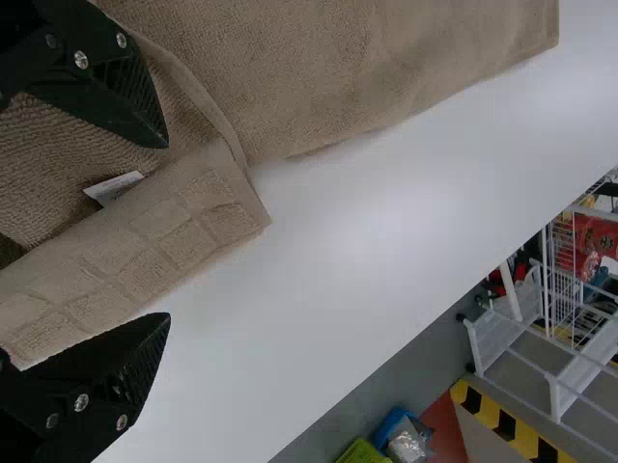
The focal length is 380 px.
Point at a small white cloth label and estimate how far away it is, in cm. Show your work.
Position in the image: (112, 186)
Edges: (93, 198), (141, 174)
Size in the image = √((141 - 93)² + (198 - 174)²) = 54 px
Physical size ≈ 2.8 cm
Depth = focal length × physical size / size in the image = 380 × 2.8 / 54 = 19.7 cm
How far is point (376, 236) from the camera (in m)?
0.341
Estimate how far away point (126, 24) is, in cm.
19.4
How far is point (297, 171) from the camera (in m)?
0.284
